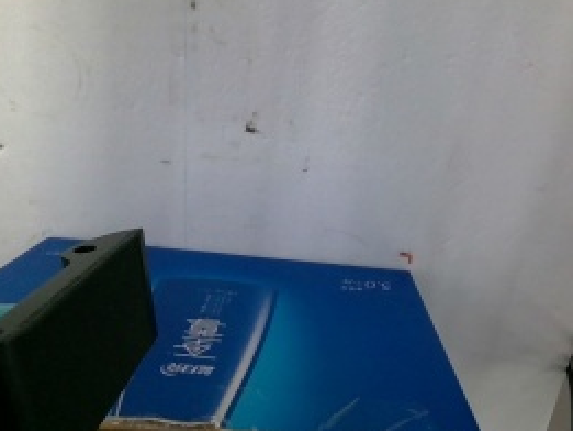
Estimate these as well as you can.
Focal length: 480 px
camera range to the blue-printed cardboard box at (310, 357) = 0.217 metres
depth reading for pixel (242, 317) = 0.245 metres
